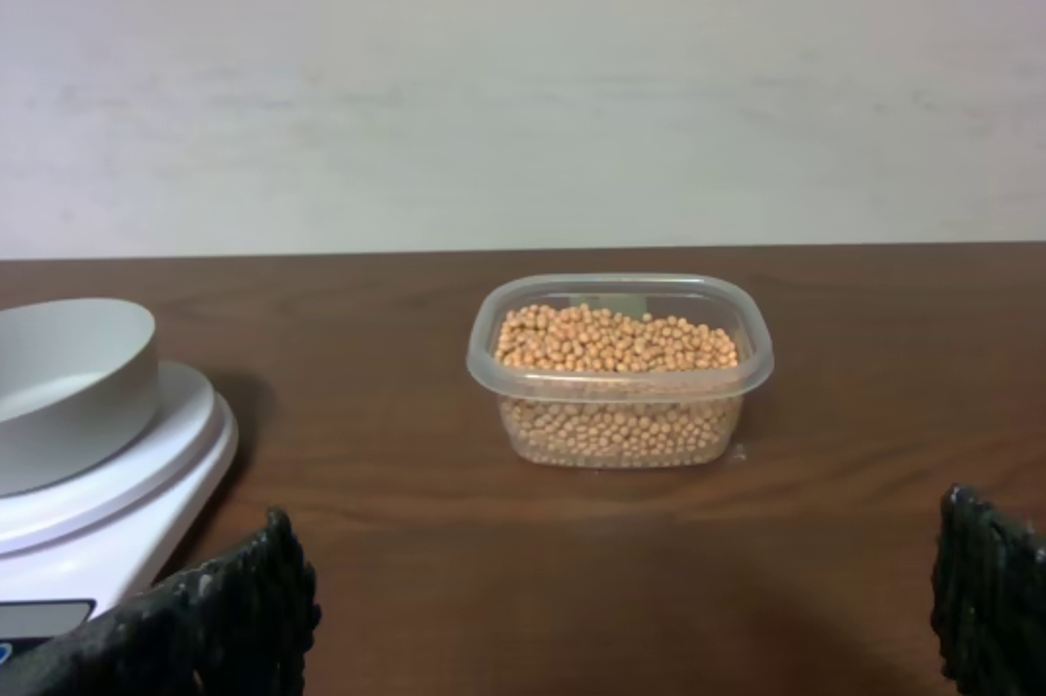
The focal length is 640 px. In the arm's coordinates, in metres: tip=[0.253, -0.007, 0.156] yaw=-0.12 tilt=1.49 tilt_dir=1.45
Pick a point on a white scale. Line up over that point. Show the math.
White scale: at (124, 485)
Spot straight below the gripper: below the image
Error right in the image ≈ -0.224 m
Error up in the image ≈ 0.156 m
Image right, in the arm's axes = (cos(yaw), sin(yaw)) = (cos(-0.12), sin(-0.12)) = (0.993, -0.120)
Image up, in the arm's axes = (-sin(yaw), cos(yaw)) = (0.120, 0.993)
Move = error right × image right + error up × image up = -0.224 × (0.993, -0.120) + 0.156 × (0.120, 0.993) = (-0.204, 0.182) m
New position = tip + move = (0.253, -0.007) + (-0.204, 0.182) = (0.049, 0.175) m
Distance to move = √((-0.204)² + 0.182²) = 0.273 m
Lined up to begin with (within 0.02 m)? 0.273 ≥ 0.02, so no
